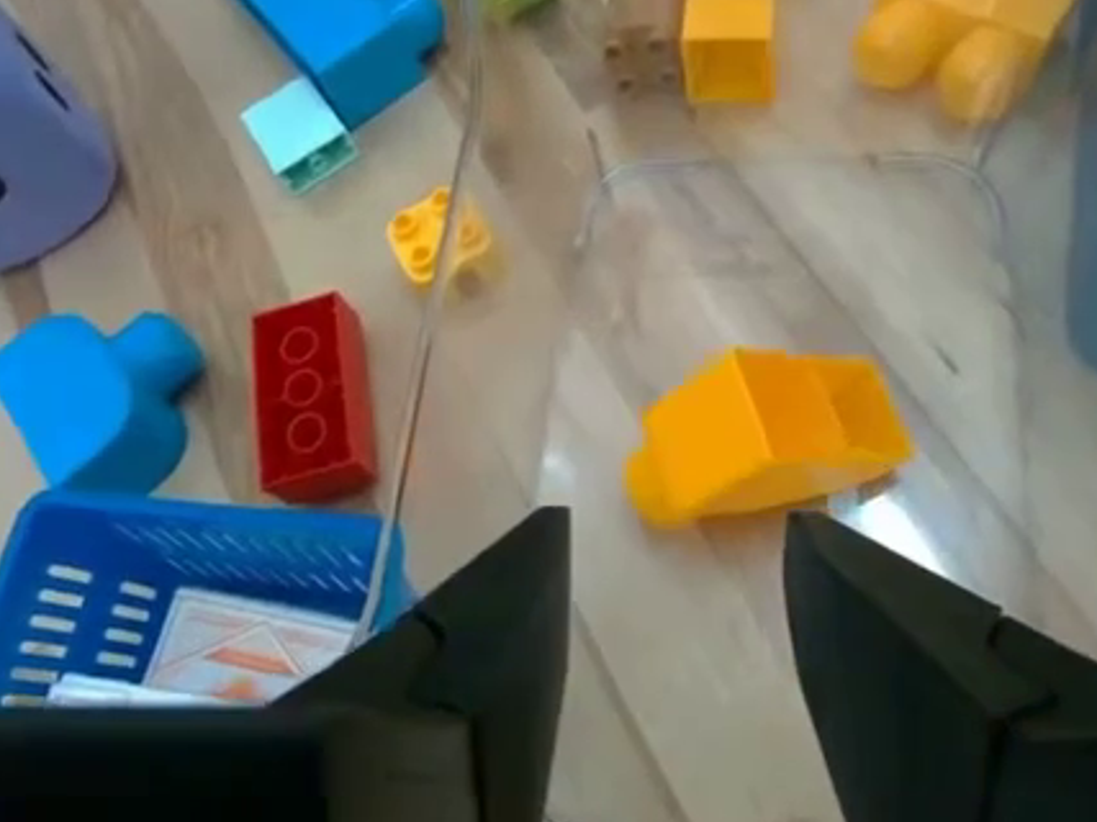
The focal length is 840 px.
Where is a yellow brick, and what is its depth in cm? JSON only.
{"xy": [769, 435], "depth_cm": 20.6}
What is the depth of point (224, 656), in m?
0.24
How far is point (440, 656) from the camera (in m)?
0.07
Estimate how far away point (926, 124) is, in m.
0.30
